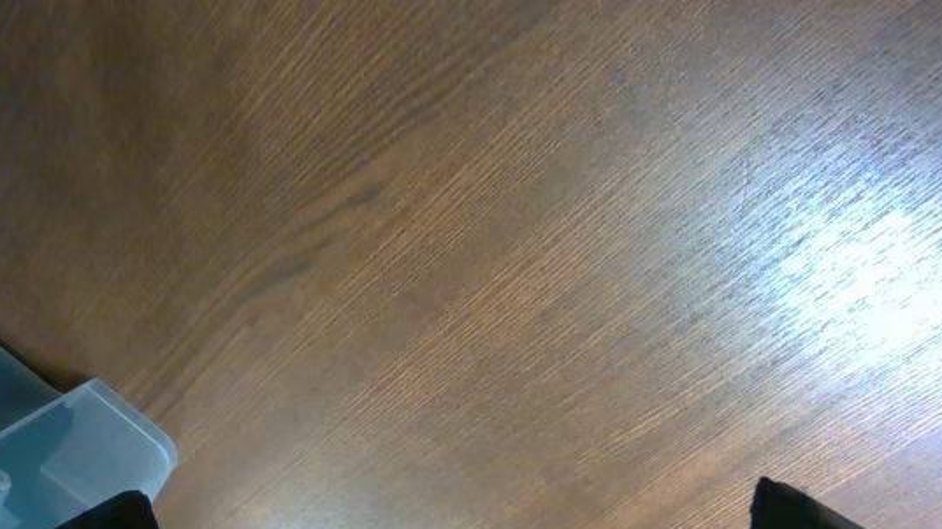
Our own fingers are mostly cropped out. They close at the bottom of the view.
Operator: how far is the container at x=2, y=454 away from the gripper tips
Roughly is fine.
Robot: Approx. 11 inches
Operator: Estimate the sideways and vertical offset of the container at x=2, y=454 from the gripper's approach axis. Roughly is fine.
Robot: 8 inches left, 4 inches down
